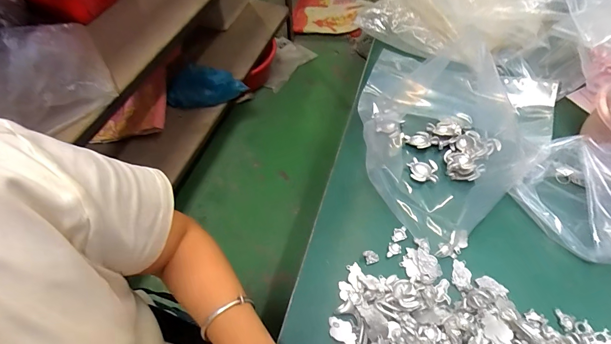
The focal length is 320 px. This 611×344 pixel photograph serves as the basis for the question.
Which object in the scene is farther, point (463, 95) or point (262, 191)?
point (262, 191)

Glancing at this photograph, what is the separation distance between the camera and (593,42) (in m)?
0.43

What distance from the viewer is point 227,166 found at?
4.331 ft

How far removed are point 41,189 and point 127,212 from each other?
0.08 m

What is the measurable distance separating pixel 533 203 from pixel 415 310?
0.23 m

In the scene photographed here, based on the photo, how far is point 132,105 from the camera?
44.86 inches

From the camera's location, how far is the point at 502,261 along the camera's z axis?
0.42m

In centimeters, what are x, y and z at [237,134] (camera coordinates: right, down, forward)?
(-29.2, -16.0, 136.9)

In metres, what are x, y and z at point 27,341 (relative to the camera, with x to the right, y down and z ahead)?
(-0.162, 0.099, 0.187)

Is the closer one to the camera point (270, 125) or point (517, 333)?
point (517, 333)

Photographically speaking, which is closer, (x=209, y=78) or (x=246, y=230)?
(x=209, y=78)

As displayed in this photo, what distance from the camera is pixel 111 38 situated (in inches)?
37.71

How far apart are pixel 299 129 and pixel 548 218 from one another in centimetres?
113.8

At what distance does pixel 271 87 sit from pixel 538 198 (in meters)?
1.25

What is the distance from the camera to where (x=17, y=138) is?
197 mm

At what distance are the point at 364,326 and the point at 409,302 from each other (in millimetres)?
59

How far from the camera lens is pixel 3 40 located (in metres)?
0.77

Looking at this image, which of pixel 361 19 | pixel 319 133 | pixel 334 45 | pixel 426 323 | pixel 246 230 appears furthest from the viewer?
pixel 334 45

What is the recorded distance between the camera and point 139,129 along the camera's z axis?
112.3 cm

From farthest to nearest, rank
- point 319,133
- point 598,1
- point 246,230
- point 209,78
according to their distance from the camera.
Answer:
point 319,133 > point 246,230 > point 209,78 > point 598,1

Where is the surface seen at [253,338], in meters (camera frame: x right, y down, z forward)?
(-0.048, 0.154, 0.296)

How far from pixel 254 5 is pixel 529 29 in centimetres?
116.2

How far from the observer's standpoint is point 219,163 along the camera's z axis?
131.6 centimetres
